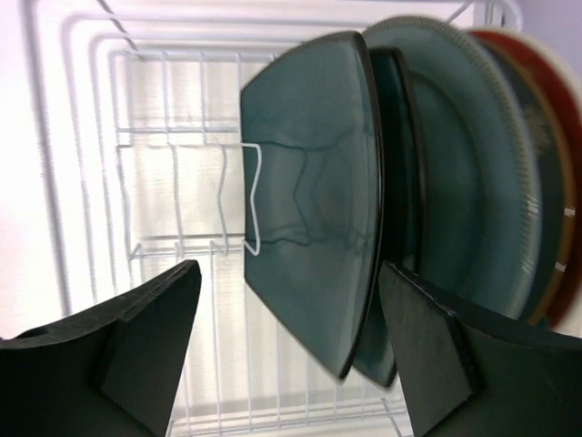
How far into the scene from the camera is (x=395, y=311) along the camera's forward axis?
0.122 metres

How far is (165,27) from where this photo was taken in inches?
12.12

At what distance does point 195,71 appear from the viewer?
0.318m

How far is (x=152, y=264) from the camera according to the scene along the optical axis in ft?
1.127

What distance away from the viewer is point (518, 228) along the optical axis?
144 millimetres

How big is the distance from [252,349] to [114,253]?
0.167 m

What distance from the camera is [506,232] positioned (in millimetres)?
150

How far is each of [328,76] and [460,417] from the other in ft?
0.502

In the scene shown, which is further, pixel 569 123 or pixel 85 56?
pixel 85 56

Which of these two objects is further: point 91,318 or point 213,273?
point 213,273

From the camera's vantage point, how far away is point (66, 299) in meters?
0.338

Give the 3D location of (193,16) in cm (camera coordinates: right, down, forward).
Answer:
(-8.2, -17.4, 30.9)

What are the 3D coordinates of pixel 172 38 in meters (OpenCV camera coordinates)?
(-0.101, -0.155, 0.310)

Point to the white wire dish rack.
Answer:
[164, 182]

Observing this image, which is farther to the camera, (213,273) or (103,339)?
(213,273)

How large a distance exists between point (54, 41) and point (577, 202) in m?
0.379

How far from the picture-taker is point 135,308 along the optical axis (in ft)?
0.302
